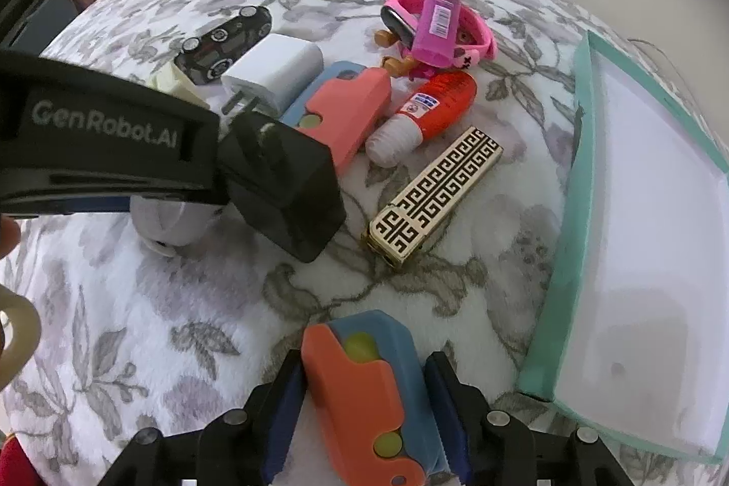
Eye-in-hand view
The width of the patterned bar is 2 centimeters.
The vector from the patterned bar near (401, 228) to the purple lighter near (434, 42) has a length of 9 centimeters.
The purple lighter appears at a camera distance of 11 centimeters.
